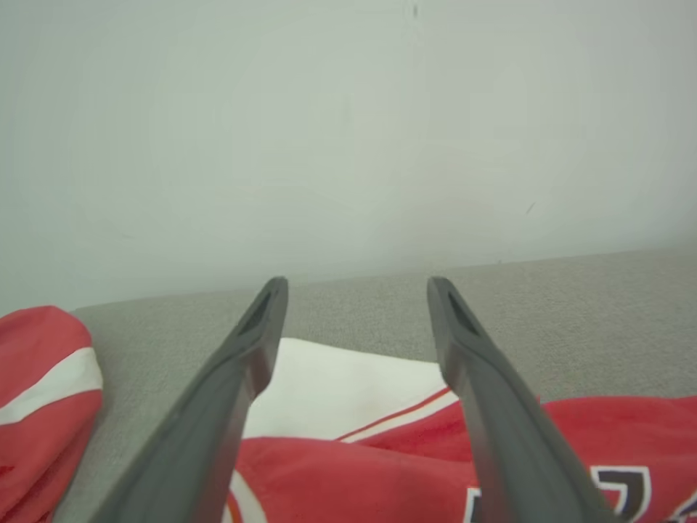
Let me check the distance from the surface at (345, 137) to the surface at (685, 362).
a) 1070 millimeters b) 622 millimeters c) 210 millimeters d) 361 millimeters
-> d
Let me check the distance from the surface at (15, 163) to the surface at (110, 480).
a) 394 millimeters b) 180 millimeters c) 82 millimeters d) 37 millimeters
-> a
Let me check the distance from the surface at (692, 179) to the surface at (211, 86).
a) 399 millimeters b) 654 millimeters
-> b
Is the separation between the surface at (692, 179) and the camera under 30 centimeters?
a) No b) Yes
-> a
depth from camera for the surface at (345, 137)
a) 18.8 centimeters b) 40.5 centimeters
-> b
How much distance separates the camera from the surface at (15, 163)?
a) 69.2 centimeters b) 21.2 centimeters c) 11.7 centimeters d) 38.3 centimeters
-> d
